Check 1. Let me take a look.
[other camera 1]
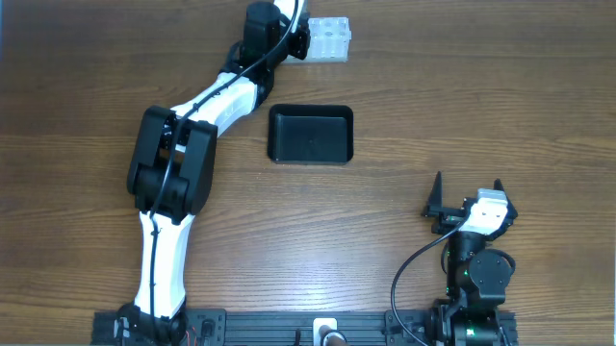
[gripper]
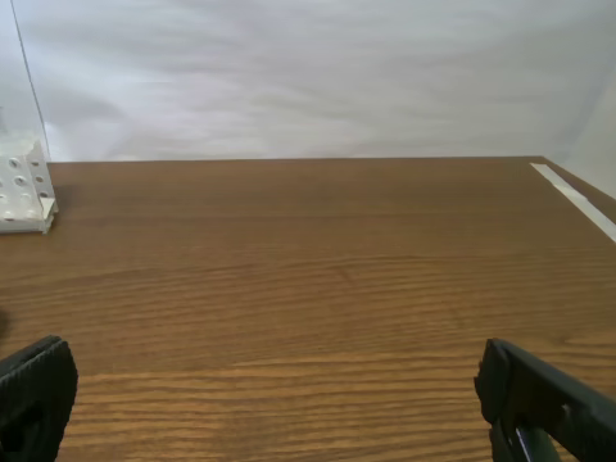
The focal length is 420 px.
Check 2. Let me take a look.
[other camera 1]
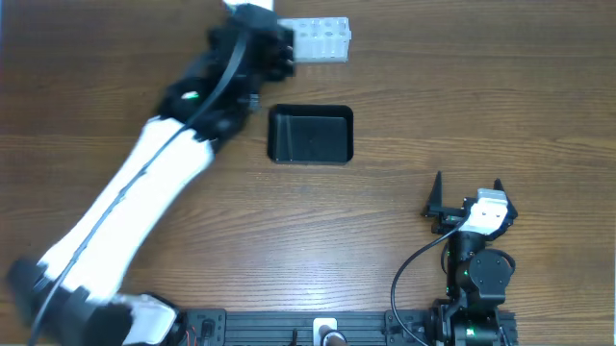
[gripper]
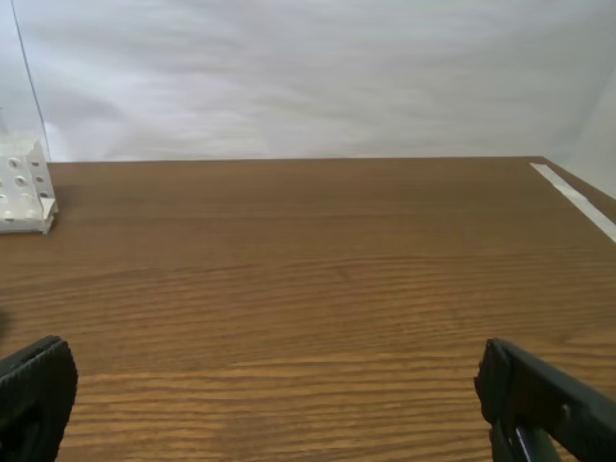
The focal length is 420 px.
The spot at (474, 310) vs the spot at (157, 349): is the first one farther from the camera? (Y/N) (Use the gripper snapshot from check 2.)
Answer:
Y
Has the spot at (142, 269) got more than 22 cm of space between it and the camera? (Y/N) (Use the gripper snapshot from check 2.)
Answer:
Y
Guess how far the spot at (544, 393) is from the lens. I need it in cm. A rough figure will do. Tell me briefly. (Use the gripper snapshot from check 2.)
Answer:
Its depth is about 8 cm.
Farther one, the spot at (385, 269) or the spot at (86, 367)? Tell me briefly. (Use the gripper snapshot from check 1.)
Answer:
My answer is the spot at (385, 269).
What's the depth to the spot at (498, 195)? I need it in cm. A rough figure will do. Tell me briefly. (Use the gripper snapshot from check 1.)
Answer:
I'd say 59 cm.
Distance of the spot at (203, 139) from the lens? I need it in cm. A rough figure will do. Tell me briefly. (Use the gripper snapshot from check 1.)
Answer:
It's roughly 60 cm from the lens.
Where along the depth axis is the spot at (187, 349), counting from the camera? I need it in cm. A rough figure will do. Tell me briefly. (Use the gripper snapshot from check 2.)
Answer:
It's about 31 cm away.
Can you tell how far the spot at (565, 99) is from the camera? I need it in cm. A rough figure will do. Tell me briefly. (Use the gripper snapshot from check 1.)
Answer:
Roughly 68 cm from the viewpoint.
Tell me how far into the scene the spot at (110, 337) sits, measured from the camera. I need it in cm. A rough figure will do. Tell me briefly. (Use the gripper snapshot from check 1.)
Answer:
Its depth is about 32 cm.
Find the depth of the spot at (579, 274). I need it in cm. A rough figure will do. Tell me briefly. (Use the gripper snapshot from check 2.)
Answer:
Its depth is about 45 cm.
